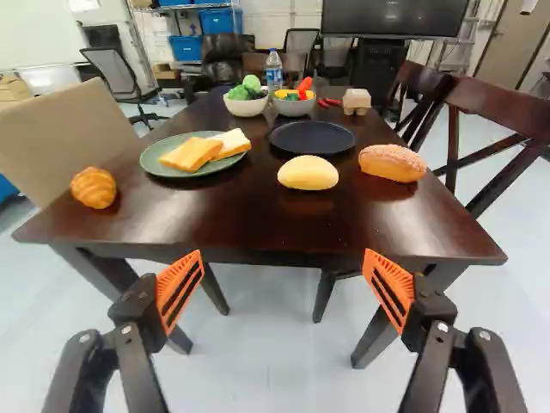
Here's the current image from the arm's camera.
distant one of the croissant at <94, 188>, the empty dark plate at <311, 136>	the empty dark plate
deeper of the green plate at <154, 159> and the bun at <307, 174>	the green plate
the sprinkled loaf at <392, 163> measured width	7.1 cm
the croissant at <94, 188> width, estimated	8.8 cm
